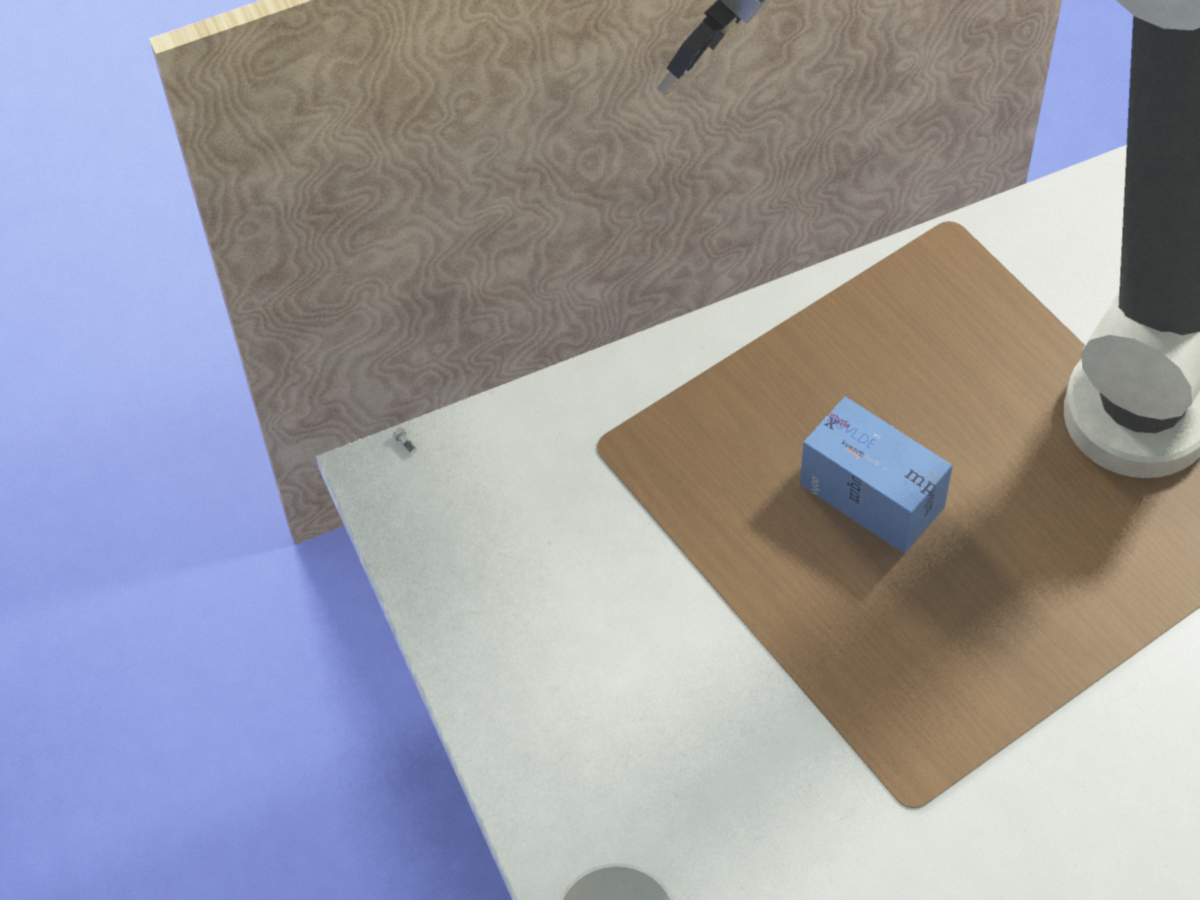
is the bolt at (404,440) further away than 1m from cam Yep
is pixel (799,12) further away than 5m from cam Nope
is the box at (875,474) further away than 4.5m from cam Nope
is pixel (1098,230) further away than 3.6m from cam Nope
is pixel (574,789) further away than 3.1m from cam Nope
